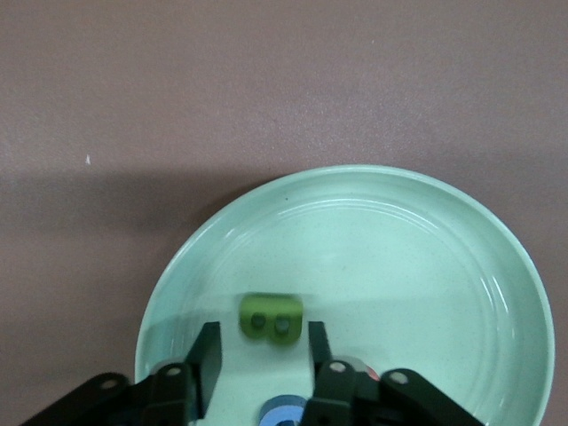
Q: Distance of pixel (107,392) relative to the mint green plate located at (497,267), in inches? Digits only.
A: 7
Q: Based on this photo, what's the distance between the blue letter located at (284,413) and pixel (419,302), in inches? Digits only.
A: 4
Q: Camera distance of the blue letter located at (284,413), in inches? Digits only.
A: 7
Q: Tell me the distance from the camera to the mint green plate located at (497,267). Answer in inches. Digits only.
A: 7
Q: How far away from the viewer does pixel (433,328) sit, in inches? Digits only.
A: 7
